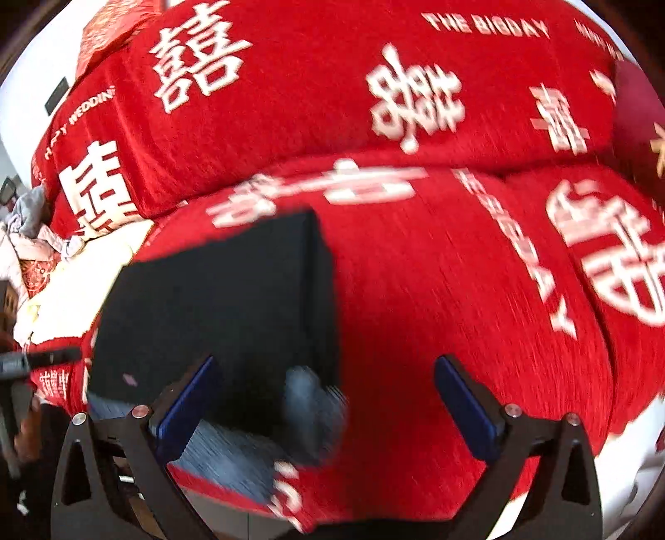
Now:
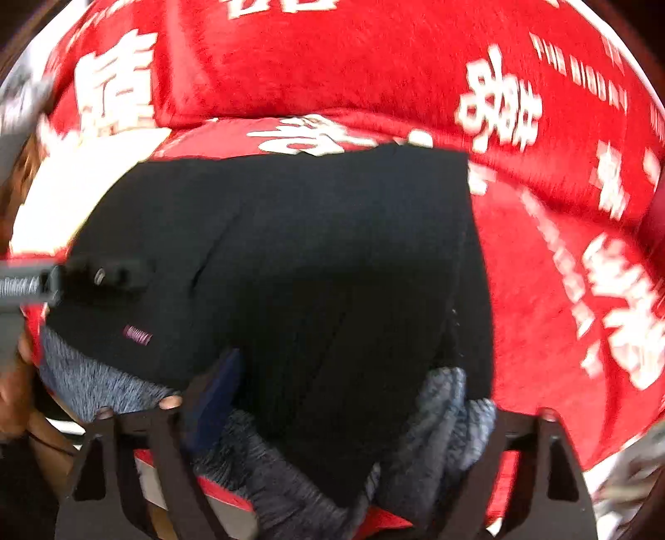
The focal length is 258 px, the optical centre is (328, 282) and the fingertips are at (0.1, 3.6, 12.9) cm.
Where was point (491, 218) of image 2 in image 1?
[419, 218]
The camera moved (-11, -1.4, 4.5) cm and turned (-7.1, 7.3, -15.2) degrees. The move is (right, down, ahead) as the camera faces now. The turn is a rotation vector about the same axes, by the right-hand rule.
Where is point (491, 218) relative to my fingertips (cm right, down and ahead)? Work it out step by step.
In image 1: (419, 218)
Lens distortion: too large to triangulate
Depth ≈ 23.6 cm
Right of the camera ≈ 18.0 cm
Down from the camera ≈ -7.1 cm
Offset = (right, down, depth) - fingertips = (18.0, -7.1, 23.6) - (0.1, 3.6, 12.9) = (17.9, -10.7, 10.7) cm
Between the fingers? no
